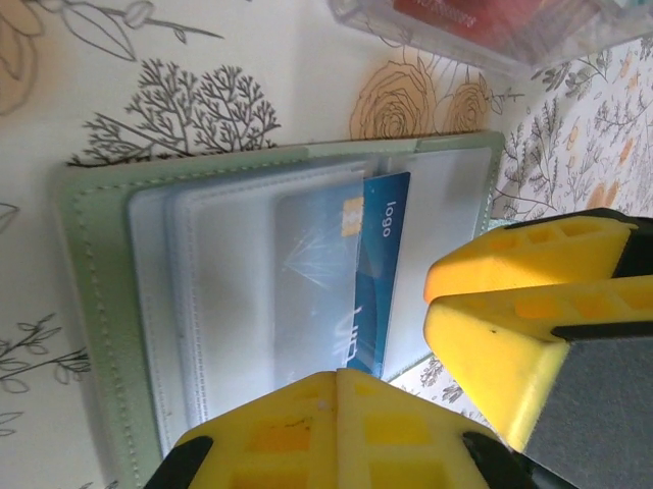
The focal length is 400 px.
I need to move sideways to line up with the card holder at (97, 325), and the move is 2.1in left.
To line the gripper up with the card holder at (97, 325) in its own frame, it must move 0.7in up.
